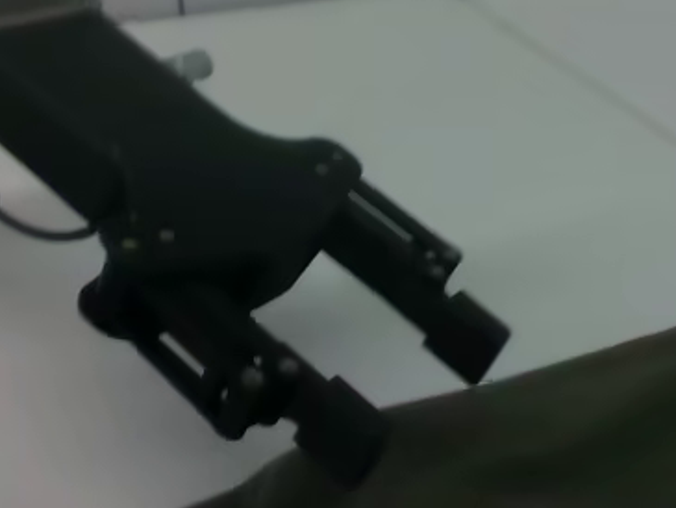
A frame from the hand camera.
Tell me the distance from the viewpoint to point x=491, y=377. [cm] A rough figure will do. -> 44
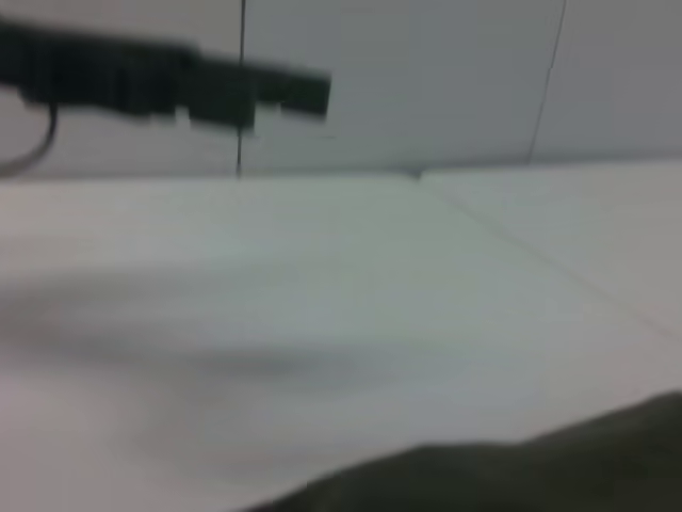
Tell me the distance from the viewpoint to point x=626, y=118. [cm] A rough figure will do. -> 90
